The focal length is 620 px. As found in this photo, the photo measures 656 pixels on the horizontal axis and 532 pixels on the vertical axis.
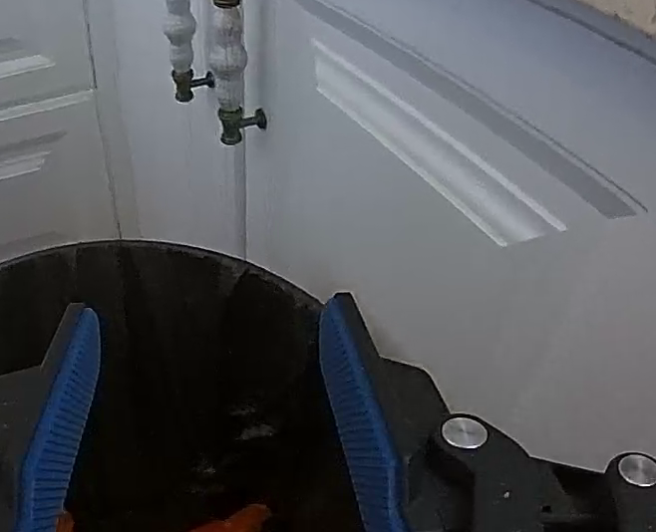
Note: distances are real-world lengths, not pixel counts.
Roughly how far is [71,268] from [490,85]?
0.800ft

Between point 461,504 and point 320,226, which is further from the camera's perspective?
point 320,226

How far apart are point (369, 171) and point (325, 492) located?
17.2 cm

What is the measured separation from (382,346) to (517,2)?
20.0 cm

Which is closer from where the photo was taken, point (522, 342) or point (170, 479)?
point (522, 342)

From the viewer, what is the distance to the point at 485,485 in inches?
2.94

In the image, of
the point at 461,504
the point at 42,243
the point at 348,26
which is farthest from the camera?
the point at 42,243

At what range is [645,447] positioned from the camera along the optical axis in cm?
18.4

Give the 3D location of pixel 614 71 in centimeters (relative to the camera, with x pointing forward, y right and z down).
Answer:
(15.4, 8.3, -5.0)

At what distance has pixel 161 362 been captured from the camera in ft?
1.18

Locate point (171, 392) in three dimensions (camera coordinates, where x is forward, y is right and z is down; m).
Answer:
(0.368, -0.094, 0.080)

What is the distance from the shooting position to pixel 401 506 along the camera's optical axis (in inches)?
3.00

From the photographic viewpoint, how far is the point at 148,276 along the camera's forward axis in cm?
33.6

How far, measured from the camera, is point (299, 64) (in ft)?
1.04

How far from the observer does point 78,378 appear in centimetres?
9.6

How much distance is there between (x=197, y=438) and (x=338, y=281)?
0.454ft

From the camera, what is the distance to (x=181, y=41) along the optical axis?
0.39 metres
